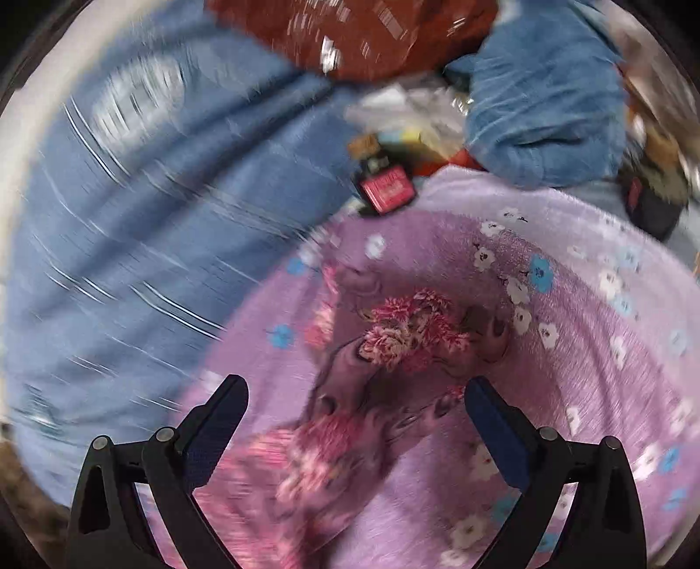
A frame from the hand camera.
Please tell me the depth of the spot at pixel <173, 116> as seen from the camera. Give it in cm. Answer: 19.6 centimeters
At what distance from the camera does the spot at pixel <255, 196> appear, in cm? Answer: 26.9 centimeters
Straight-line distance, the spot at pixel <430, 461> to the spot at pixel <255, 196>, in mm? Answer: 301 millimeters
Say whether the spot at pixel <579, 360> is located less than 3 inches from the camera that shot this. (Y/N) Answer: N
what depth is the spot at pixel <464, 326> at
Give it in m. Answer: 0.153 meters
